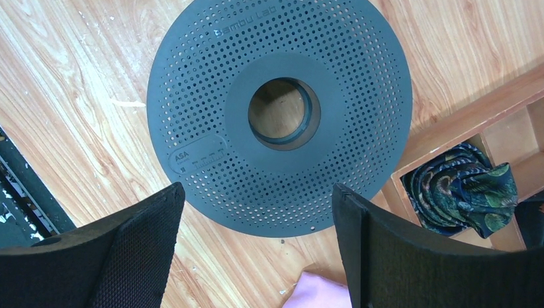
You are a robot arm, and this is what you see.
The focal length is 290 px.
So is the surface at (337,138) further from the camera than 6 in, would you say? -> Yep.
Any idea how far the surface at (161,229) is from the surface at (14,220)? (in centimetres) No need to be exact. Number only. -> 27
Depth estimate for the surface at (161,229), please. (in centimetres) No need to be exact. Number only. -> 11
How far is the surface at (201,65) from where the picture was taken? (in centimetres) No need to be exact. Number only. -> 20
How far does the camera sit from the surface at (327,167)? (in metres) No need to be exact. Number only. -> 0.22
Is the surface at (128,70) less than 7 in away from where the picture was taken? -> Nope.
